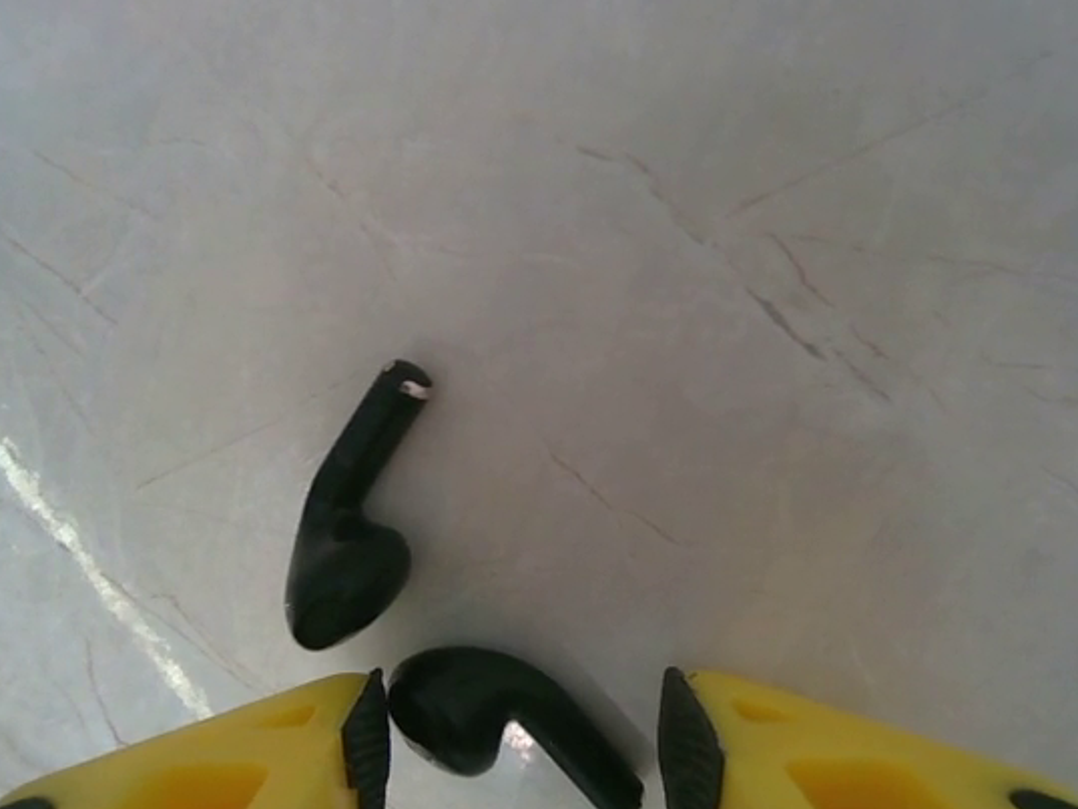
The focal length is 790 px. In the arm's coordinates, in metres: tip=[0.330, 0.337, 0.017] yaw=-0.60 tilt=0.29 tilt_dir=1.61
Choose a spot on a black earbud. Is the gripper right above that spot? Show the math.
Black earbud: pixel (348, 569)
Where the gripper would land: (523, 713)
Offset right in the image ≈ -0.018 m
Offset up in the image ≈ 0.021 m
Image right, in the arm's axes = (cos(yaw), sin(yaw)) = (cos(-0.60), sin(-0.60)) = (0.825, -0.565)
Image up, in the arm's axes = (-sin(yaw), cos(yaw)) = (0.565, 0.825)
Move = offset right * image right + offset up * image up = -0.018 * (0.825, -0.565) + 0.021 * (0.565, 0.825) = (-0.003, 0.027) m
New position = tip + move = (0.330, 0.337) + (-0.003, 0.027) = (0.327, 0.364) m
Distance to move = sqrt((-0.003)^2 + 0.027^2) = 0.027 m
Lined up (within 0.02 m)? 0.027 >= 0.02, so no
